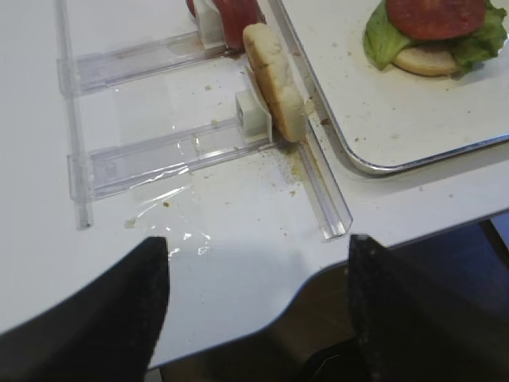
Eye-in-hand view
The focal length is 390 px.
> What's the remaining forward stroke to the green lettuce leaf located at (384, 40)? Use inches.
9.5 inches
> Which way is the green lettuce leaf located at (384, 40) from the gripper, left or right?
right
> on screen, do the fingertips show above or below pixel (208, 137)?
below
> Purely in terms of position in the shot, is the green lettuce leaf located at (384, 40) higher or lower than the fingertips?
higher
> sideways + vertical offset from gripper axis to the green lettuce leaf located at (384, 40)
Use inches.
4.3 inches to the right / 2.1 inches up
